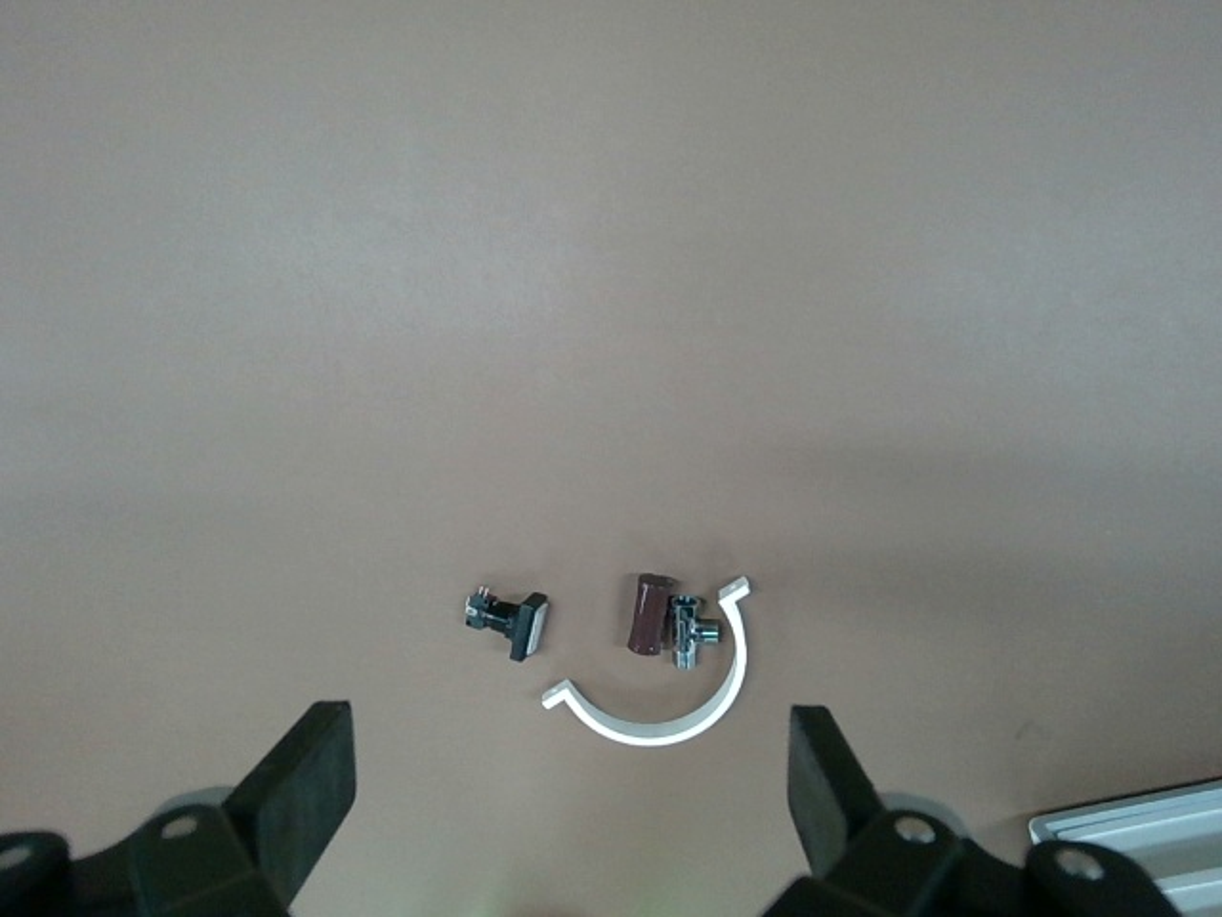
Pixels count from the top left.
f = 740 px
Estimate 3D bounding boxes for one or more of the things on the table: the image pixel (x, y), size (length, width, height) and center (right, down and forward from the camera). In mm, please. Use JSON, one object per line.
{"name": "dark brown cylinder", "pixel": [650, 614], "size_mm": [62, 27, 26], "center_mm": [32, 125, 605]}
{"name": "white curved plastic handle", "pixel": [688, 726], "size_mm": [196, 94, 24], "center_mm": [49, 186, 614]}

